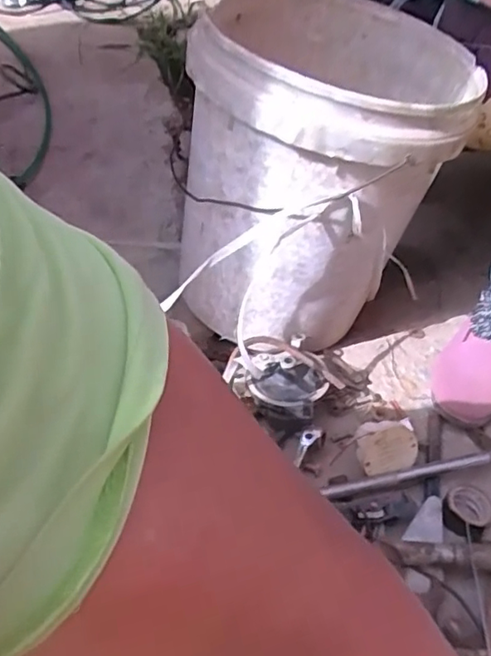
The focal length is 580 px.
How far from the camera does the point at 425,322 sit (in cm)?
87.2

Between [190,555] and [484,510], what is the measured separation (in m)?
0.558

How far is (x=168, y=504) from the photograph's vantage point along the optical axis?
6.22 inches

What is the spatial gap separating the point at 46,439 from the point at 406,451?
1.865 ft

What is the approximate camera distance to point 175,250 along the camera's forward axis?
929 millimetres

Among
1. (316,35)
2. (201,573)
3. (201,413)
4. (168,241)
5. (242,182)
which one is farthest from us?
(168,241)

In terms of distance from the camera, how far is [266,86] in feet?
1.801

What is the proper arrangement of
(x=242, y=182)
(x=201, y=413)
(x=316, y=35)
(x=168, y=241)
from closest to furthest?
(x=201, y=413) → (x=242, y=182) → (x=316, y=35) → (x=168, y=241)

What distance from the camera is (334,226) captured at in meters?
0.629

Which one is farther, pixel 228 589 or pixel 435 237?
pixel 435 237

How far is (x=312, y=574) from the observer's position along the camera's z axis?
0.632ft

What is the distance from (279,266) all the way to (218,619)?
53.8 cm

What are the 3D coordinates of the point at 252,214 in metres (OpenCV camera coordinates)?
(0.008, -0.124, 0.640)

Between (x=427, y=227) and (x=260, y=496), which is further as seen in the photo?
(x=427, y=227)

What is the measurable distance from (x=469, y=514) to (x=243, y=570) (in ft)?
1.729

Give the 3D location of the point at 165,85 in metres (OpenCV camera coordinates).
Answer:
(-0.167, -0.506, 1.224)

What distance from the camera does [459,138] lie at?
1.930 ft

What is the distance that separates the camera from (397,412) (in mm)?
740

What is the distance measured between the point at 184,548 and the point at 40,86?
1072 mm

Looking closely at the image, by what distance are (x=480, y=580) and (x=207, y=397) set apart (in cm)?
48.5

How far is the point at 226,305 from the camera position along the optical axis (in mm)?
746

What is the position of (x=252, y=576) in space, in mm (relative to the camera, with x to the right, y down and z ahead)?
(2, 76, 175)

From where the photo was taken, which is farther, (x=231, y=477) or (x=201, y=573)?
(x=231, y=477)
